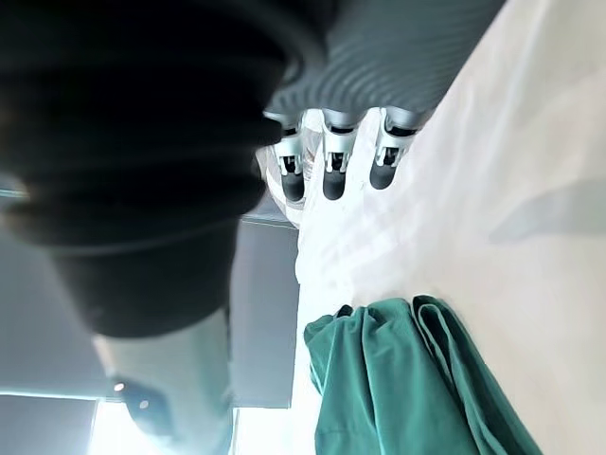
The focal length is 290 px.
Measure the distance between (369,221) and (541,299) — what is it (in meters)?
0.338

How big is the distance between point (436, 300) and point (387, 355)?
7.0cm

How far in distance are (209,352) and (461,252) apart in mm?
233

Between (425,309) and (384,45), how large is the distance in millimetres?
229

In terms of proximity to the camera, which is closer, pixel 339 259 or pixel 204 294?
pixel 204 294

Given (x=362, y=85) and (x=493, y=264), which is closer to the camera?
(x=362, y=85)

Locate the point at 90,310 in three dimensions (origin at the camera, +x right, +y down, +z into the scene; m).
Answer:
(-0.046, 0.016, 0.063)

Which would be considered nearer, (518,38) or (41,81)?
(41,81)

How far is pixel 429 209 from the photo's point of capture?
301 mm

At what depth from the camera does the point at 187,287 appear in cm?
6.7

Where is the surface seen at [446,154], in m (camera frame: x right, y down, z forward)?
(0.148, -0.082, 0.280)

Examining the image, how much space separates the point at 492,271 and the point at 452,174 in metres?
0.103

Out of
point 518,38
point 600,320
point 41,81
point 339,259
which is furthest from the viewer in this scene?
point 339,259

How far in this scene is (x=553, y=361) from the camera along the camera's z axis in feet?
0.510

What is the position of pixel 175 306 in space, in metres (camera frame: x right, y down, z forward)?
(-0.028, 0.016, 0.067)

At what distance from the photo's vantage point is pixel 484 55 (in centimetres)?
23.7

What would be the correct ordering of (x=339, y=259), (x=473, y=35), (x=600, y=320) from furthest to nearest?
(x=339, y=259), (x=600, y=320), (x=473, y=35)

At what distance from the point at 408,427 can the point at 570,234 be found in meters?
0.174

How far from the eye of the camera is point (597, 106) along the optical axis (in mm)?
142

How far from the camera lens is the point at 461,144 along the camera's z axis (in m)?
0.258

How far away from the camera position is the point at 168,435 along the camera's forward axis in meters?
0.082

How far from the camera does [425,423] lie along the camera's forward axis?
21.5cm

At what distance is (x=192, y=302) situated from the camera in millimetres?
69
